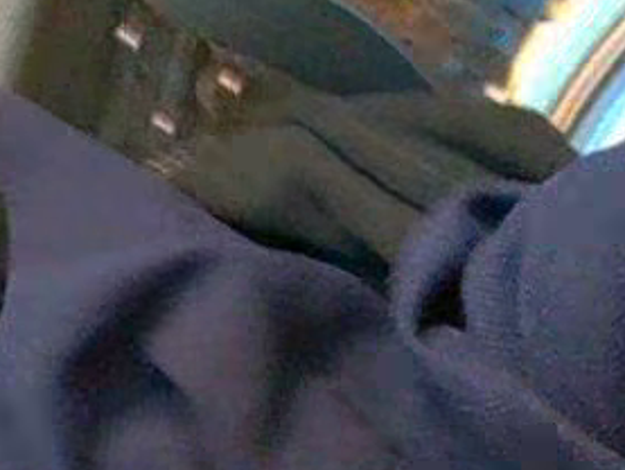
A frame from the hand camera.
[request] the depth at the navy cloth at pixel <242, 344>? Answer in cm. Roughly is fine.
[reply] around 13 cm
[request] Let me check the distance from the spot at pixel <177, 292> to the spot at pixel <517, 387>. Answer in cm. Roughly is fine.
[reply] around 5 cm
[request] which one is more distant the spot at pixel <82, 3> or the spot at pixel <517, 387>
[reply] the spot at pixel <82, 3>
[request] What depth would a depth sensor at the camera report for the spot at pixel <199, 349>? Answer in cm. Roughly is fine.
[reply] around 13 cm
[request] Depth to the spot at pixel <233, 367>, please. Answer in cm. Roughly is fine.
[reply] around 13 cm
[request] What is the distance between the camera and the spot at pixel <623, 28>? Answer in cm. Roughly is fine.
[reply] around 56 cm
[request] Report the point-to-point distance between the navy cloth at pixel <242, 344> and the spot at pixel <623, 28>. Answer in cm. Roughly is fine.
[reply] around 49 cm
